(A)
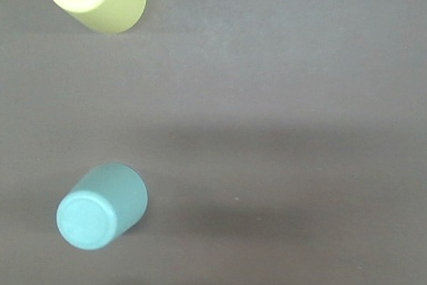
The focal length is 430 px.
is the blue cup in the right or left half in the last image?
left
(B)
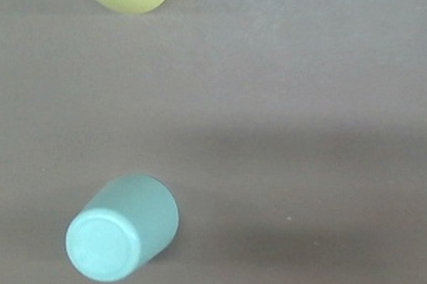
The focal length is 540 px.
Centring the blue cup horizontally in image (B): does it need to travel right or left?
right
